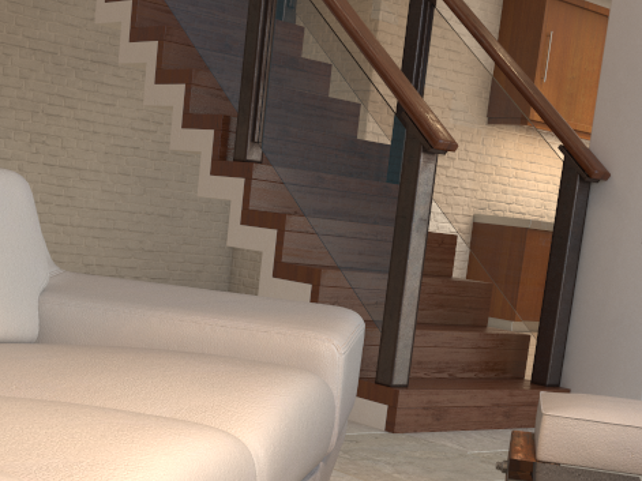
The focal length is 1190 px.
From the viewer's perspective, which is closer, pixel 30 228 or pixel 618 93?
pixel 30 228

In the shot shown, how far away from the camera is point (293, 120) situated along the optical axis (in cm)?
487

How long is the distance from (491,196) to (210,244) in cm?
541

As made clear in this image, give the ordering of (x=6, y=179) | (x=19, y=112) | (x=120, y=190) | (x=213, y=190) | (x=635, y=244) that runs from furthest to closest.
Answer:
(x=120, y=190), (x=19, y=112), (x=213, y=190), (x=635, y=244), (x=6, y=179)

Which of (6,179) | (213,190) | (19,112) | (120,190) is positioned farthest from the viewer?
(120,190)

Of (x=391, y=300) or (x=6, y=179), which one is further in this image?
(x=391, y=300)

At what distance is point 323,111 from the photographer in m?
4.74

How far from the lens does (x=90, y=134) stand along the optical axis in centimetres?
956

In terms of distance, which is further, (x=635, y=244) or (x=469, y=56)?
(x=469, y=56)

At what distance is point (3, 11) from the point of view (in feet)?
29.6

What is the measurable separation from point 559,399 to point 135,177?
7.65m

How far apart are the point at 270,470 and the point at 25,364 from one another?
506 mm

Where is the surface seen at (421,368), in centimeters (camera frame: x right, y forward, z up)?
(40, 466, -50)

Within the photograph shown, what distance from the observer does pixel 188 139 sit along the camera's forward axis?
5.34 m

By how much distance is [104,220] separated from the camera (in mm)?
9681

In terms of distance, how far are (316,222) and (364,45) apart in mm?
689

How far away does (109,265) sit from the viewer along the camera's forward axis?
9740 mm

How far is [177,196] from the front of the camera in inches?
398

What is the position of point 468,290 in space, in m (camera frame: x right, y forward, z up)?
(0.63, 5.15, -0.22)

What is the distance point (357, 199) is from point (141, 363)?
249 centimetres

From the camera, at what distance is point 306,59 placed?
484 centimetres

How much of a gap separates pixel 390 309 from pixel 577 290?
999mm

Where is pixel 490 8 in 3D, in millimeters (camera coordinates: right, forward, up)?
(1375, 10076, 1846)
